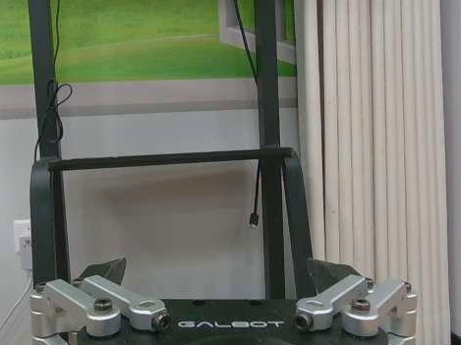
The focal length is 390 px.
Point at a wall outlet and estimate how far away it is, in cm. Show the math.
Location: (21, 224)
Opposite edges: (21, 220), (24, 269)
Apparent size = √((24 − 21)² + (269 − 220)²) = 49 px
True size ≈ 12.2 cm
Distance = focal length × true size / apparent size = 390 × 12.2 / 49 = 97.1 cm
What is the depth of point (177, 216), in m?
1.04
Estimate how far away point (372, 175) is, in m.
0.98
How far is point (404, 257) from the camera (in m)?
1.00
